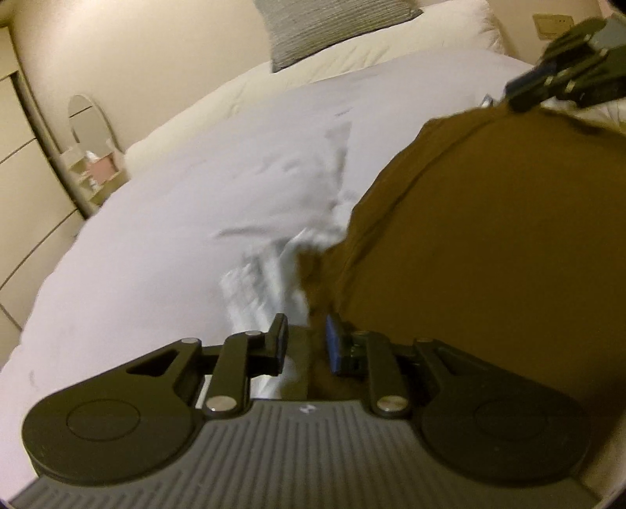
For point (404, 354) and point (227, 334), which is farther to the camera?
point (227, 334)

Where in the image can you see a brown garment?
(489,243)

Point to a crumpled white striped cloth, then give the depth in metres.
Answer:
(270,274), 0.208 metres

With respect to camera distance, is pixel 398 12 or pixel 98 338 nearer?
pixel 98 338

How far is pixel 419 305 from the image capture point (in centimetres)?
13.9

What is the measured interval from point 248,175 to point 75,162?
6.059ft

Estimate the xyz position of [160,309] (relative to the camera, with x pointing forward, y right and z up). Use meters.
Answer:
(0.227, -0.127, -0.049)

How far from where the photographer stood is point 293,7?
0.575 metres

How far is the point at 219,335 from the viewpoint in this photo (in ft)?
0.644

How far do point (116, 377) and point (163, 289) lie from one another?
7.86 inches

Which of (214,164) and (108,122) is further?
(108,122)

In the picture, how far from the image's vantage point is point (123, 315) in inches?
9.40

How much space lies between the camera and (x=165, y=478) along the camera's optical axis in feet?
0.119

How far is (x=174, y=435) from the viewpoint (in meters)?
0.047

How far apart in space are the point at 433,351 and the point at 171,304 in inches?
8.37

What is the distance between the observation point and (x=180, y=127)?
0.948m

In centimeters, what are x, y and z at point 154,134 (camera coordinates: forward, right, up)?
(106.5, -65.8, 50.7)

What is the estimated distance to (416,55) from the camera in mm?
486

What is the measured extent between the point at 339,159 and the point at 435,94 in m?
0.158
